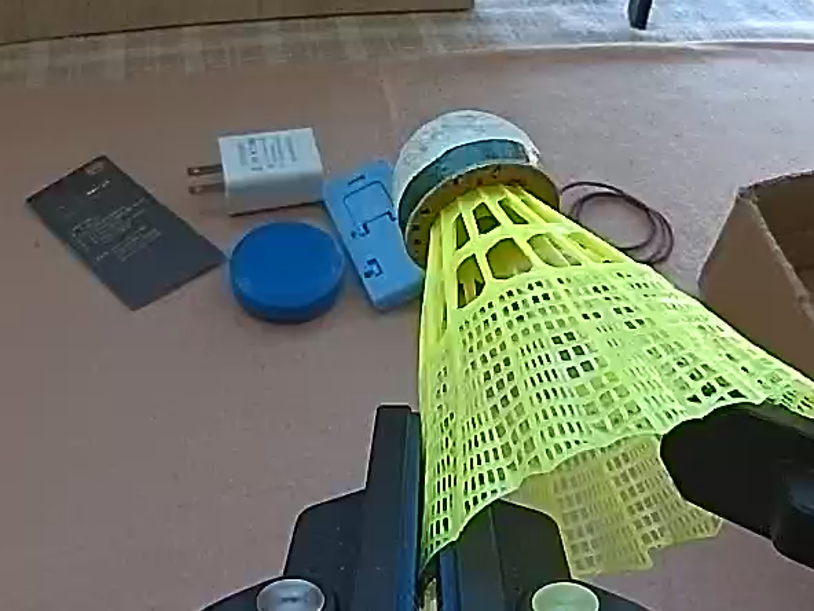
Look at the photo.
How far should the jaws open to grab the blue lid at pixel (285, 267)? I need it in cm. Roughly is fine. 5
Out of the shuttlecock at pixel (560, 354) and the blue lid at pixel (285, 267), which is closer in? shuttlecock
